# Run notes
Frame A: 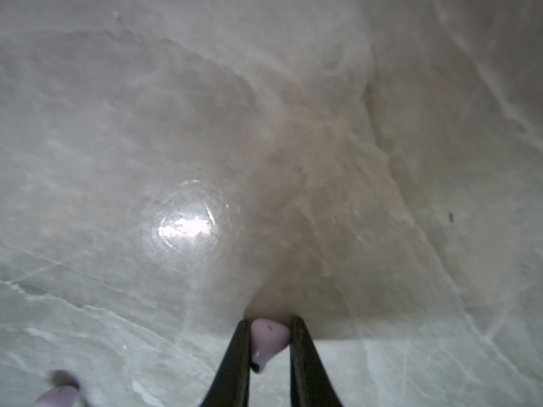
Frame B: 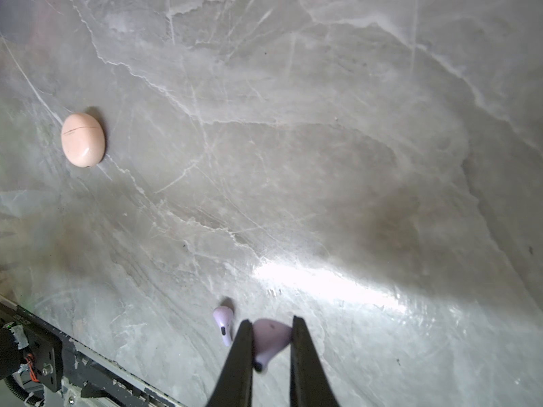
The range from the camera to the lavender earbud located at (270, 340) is 8.5 centimetres.
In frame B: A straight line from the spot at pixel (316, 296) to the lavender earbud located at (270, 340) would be 7.9 centimetres long.
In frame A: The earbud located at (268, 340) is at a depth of 8.9 centimetres.
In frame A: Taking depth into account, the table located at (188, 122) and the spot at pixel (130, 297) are 7.1 centimetres apart.
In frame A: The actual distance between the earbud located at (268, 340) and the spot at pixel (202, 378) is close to 4.9 centimetres.
